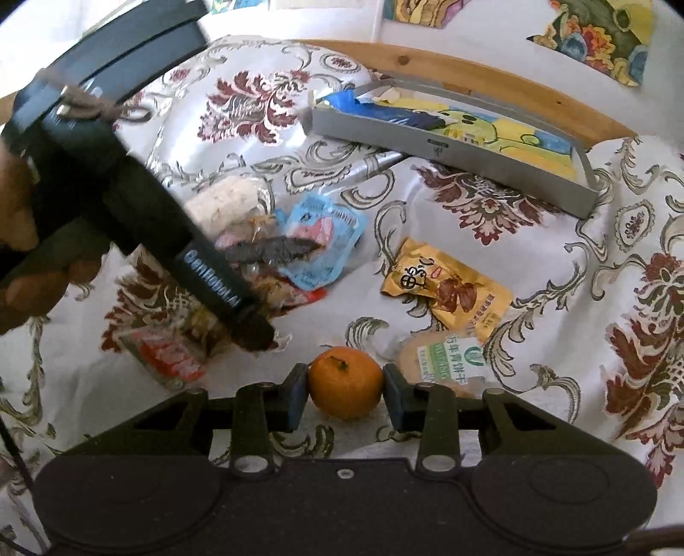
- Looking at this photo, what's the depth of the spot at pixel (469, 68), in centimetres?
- Maybe 42.1cm.
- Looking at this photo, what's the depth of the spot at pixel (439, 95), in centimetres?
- Maybe 47.4cm.
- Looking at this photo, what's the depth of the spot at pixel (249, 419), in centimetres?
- Maybe 7.3cm.
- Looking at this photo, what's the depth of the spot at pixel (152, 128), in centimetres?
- Maybe 35.5cm.
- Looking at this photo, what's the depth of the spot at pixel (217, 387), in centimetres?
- Maybe 16.4cm.
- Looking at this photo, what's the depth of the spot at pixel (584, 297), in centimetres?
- Maybe 22.1cm.
